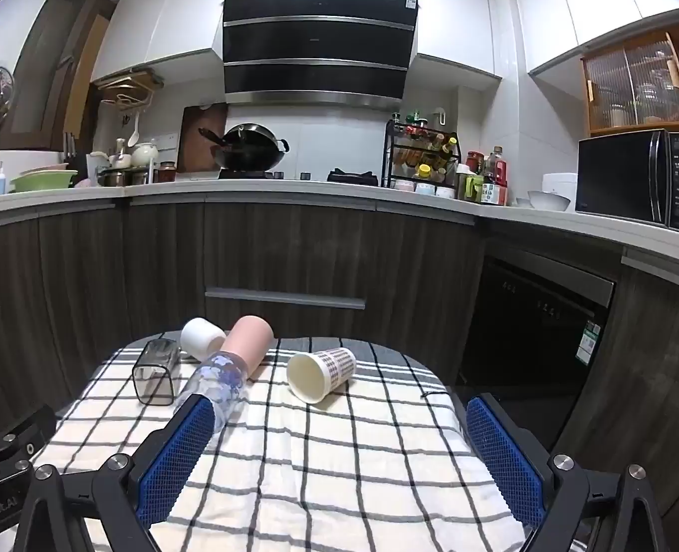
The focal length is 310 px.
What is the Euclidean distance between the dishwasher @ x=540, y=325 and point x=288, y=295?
Approx. 78.9 cm.

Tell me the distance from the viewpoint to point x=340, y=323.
Approx. 107.0 cm.

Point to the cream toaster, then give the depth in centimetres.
I can't see the cream toaster here.

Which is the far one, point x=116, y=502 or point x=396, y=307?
Point x=396, y=307.

